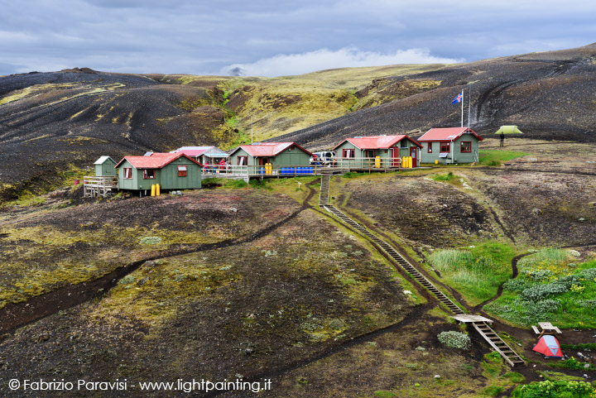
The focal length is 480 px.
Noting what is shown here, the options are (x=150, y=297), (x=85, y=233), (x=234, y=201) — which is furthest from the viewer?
(x=234, y=201)

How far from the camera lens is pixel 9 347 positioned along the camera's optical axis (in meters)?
22.9

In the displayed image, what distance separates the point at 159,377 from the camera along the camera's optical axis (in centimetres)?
2128

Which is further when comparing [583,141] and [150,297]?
[583,141]

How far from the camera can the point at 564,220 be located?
4206 cm

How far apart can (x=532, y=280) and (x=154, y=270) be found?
25751 mm

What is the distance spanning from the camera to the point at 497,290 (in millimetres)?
32594

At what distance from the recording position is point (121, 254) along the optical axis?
113ft

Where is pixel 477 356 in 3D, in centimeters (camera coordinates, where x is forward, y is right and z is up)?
(2380, 897, -787)

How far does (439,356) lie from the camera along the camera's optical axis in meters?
23.5

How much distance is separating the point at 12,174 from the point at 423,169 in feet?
201

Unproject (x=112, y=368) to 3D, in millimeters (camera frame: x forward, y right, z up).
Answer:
(21734, -8460, -7760)

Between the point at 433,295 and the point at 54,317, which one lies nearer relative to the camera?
the point at 54,317

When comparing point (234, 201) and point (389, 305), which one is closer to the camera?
point (389, 305)

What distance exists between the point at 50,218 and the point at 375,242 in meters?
28.9

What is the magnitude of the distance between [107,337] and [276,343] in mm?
8514

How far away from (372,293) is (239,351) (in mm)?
10095

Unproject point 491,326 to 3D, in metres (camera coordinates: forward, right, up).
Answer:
(27.17, 11.05, -7.29)

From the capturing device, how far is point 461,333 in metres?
25.4

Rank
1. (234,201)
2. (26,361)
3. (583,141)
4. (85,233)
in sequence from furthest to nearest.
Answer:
1. (583,141)
2. (234,201)
3. (85,233)
4. (26,361)

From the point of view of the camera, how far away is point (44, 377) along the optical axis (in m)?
21.1

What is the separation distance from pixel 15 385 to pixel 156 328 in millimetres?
6617

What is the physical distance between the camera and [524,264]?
1391 inches
